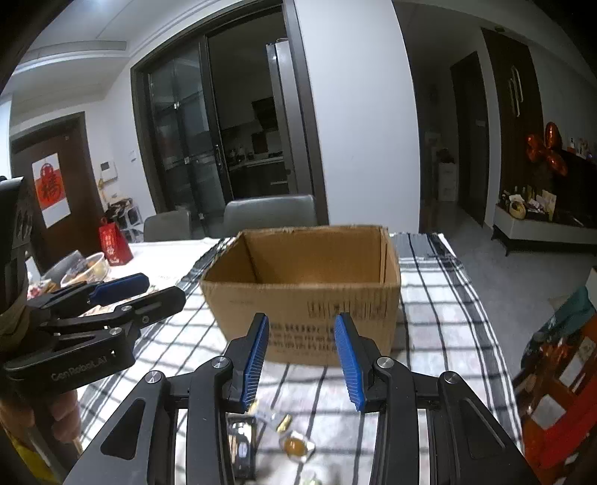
At what distance from the camera does the spot at pixel (x=406, y=125) appear? Answer in inches.
Answer: around 41.5in
What's the camera depth reading for the spot at pixel (x=149, y=94)? Answer in inches.
Answer: around 51.8in
quick check: the spot at pixel (x=255, y=198) or the spot at pixel (x=190, y=108) closer to cam?
Answer: the spot at pixel (x=255, y=198)
How much more depth does the spot at pixel (x=475, y=166) have than the spot at pixel (x=283, y=234)? Answer in inches.
Answer: around 68.5in
What is the true 3D distance from the spot at pixel (x=283, y=234) to the spot at pixel (x=149, y=94)? Answer in inches.
Answer: around 85.0in
